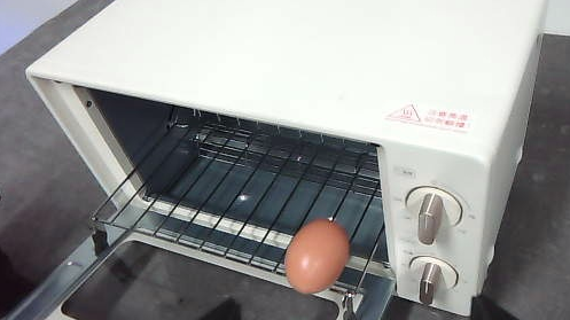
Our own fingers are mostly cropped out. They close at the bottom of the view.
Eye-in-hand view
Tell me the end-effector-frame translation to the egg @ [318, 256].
The hand-frame displacement from the fingertips to the egg @ [318, 256] is 0.026 metres to the left, 0.102 metres down and 0.216 metres forward.
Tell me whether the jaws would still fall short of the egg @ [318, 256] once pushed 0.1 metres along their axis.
yes
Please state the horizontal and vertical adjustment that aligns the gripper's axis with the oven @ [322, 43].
Shift 0.023 metres to the left and 0.036 metres up.
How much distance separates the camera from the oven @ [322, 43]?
Depth: 0.373 metres.
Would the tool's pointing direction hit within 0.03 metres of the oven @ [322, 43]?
no
